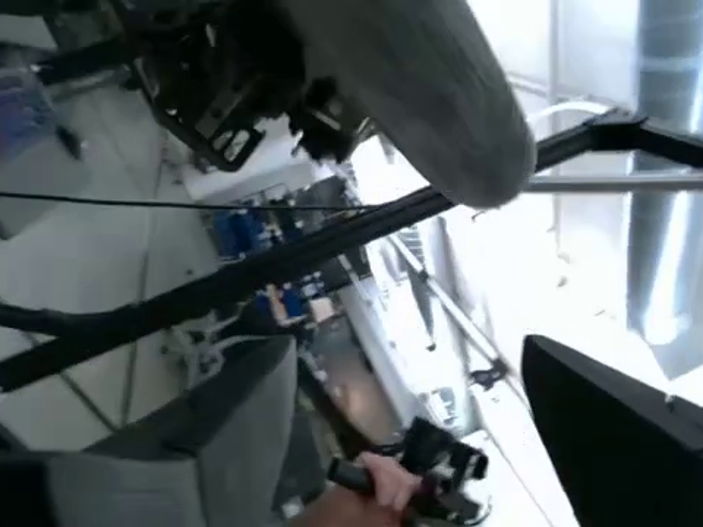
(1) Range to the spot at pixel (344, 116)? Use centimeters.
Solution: Around 31.1 cm.
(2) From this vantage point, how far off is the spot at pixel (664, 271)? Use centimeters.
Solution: Maybe 199.3 cm.
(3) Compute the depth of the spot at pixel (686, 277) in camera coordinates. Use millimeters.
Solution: Close to 2014 mm.
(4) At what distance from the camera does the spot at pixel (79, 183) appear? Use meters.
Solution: About 1.326 m.
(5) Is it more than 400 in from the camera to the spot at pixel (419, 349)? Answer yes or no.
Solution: no
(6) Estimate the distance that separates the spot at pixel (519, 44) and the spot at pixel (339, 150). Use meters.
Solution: About 3.177 m.
